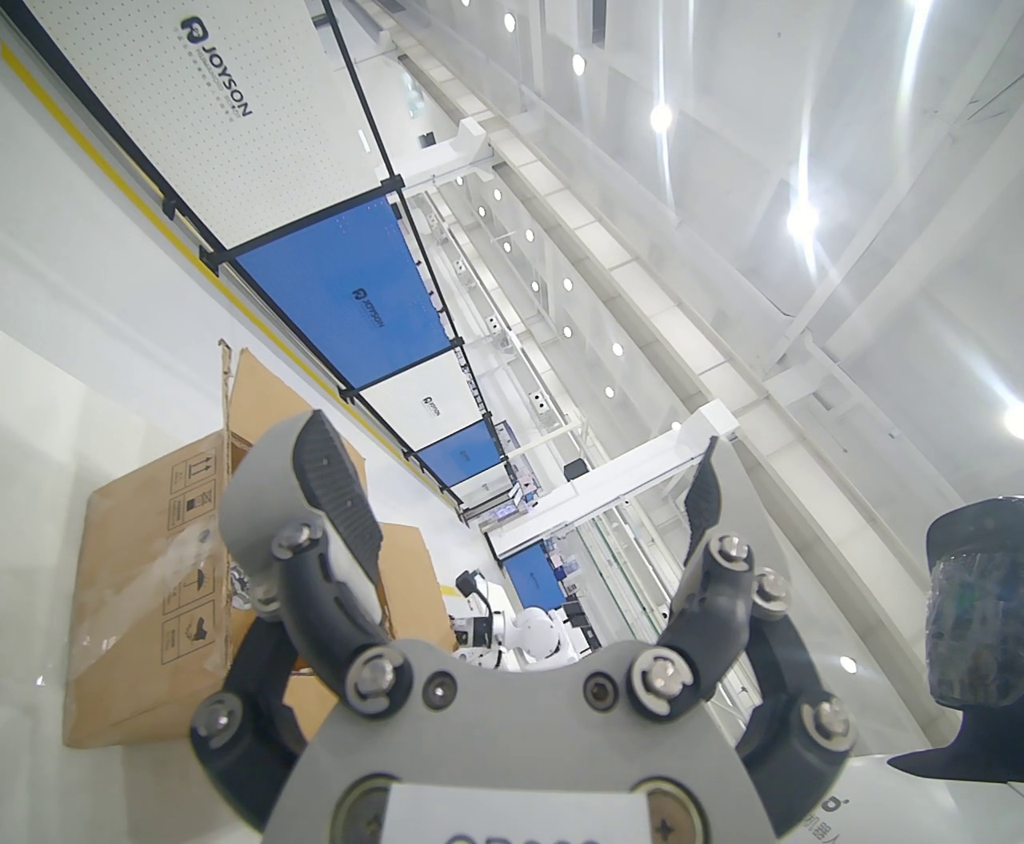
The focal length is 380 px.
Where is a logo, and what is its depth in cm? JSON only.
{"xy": [361, 294], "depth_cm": 270.3}
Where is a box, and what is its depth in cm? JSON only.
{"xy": [158, 625], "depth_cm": 27.9}
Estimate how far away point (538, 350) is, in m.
10.551
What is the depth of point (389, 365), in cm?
338.3
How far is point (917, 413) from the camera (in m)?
5.081
